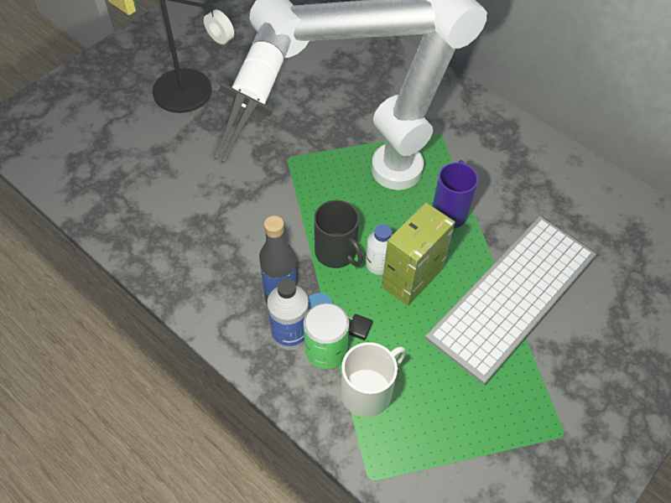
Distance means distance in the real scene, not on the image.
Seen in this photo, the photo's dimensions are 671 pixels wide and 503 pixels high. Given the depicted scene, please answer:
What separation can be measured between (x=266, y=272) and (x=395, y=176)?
0.376 meters

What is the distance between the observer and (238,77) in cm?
121.2

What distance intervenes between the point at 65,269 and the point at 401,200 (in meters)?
1.395

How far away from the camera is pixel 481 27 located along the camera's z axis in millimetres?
1211

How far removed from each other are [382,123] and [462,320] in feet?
1.300

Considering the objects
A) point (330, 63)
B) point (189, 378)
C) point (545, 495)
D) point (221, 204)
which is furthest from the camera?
point (189, 378)

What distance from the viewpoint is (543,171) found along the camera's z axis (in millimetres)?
1502

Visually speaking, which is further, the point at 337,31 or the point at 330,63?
the point at 330,63

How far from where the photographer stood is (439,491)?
3.754 ft

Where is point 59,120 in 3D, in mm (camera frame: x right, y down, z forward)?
(-594, -282, 1561)

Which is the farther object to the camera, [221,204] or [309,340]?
[221,204]

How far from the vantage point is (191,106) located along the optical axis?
5.150 ft

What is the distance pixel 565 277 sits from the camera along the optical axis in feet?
4.402

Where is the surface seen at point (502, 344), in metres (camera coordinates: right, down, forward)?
(0.292, 0.162, 1.266)

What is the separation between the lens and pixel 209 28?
4.455 feet

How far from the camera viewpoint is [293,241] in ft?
4.591

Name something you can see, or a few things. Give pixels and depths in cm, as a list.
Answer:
- bottle (377, 248): 129.5 cm
- mug (369, 376): 124.3 cm

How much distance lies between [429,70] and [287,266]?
1.378 feet
